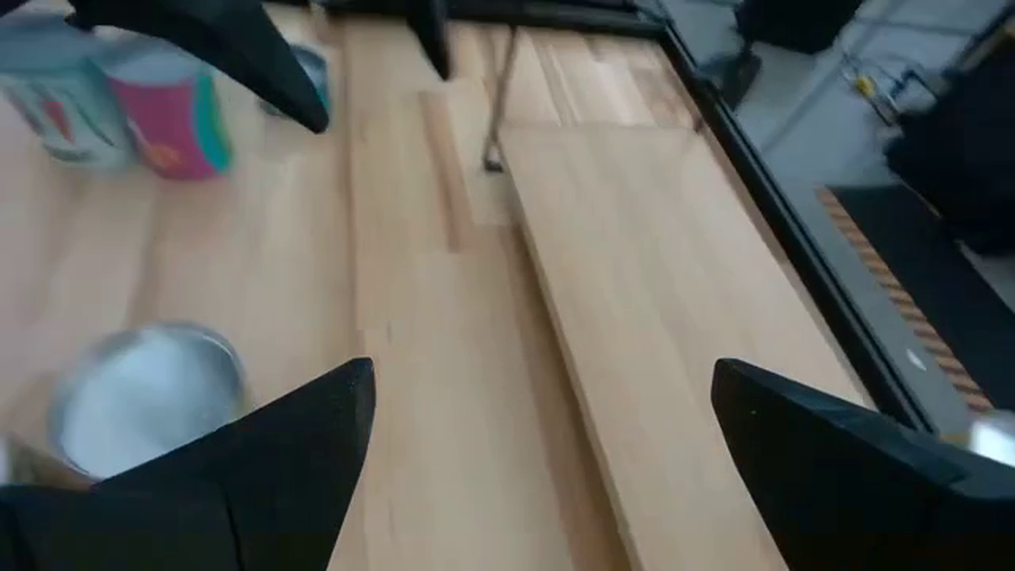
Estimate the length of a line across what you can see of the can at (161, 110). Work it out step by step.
Real size ≈ 6.4 cm
Edge pixels: (127, 126), (214, 88)
Apparent size = √((214 - 127)² + (126 - 88)²) = 95 px
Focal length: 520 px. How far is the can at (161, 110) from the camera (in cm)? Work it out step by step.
Distance = focal length × real size / apparent size = 520 × 6.4 / 95 = 35.0 cm
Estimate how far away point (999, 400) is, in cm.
156.7
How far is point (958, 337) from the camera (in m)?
1.689
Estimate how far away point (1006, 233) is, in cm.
192.0
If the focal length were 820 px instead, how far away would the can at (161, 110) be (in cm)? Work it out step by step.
Distance = focal length × real size / apparent size = 820 × 6.4 / 95 = 55.2 cm
